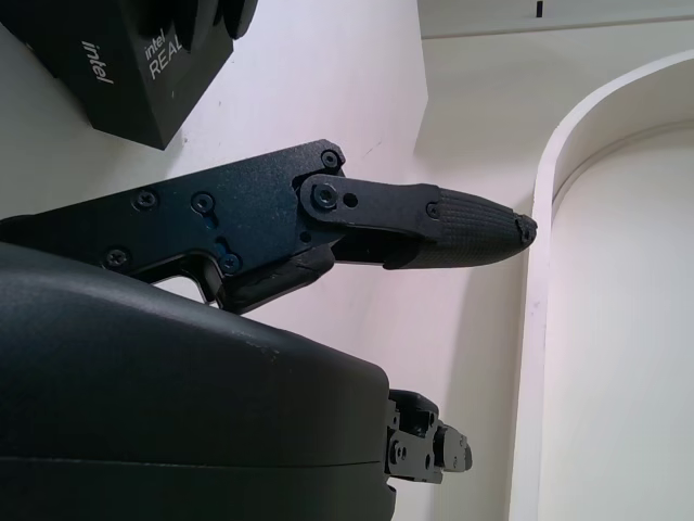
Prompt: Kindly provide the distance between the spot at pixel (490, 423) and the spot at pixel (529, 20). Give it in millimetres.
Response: 1415

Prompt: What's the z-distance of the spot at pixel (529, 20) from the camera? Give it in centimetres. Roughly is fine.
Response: 153

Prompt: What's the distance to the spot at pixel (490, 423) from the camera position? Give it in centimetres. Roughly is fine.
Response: 90

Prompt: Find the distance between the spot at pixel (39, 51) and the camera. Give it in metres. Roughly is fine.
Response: 0.19

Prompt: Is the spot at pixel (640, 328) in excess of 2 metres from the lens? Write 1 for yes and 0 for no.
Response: 0

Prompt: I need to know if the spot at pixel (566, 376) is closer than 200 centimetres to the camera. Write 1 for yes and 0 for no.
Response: 1

